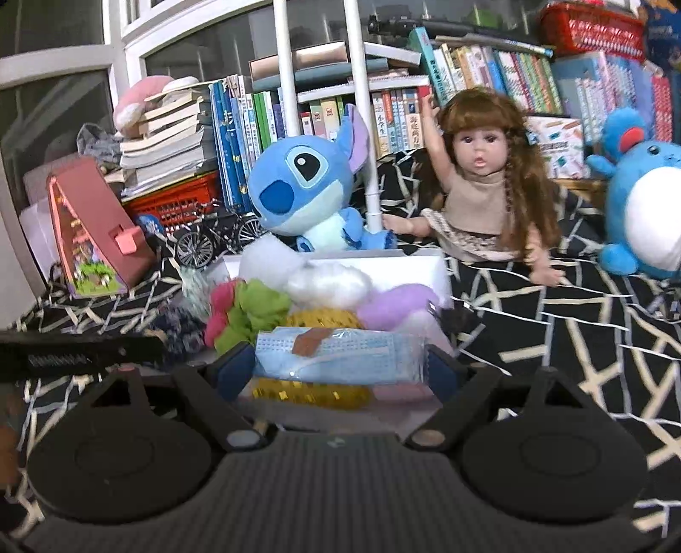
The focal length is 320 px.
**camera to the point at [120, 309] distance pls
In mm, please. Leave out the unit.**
411

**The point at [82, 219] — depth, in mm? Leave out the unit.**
396

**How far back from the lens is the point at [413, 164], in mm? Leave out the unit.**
440

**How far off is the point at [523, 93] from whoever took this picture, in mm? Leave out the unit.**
399

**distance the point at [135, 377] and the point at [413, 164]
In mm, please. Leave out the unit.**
443

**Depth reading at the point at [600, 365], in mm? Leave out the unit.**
198

